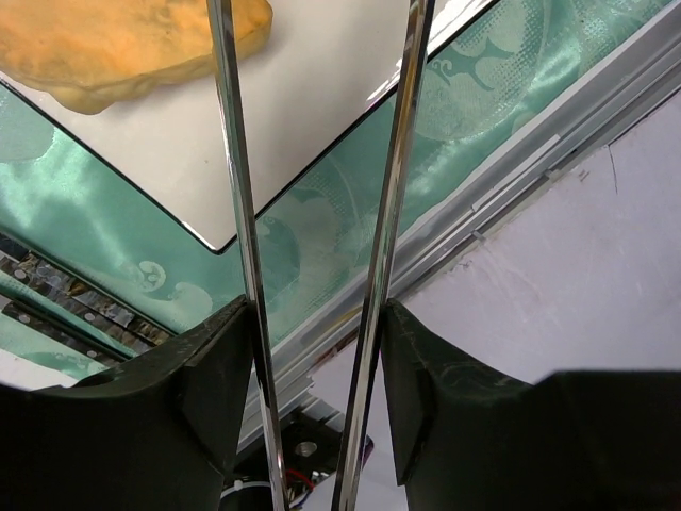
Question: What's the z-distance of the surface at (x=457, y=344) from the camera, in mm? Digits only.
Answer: 354

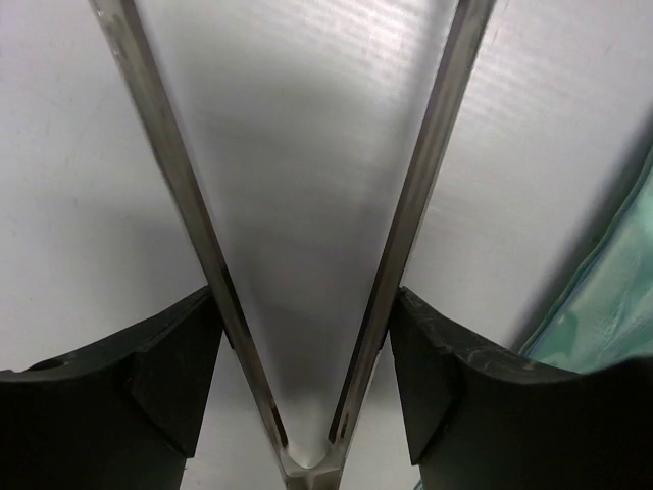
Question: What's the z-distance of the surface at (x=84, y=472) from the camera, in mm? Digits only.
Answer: 68

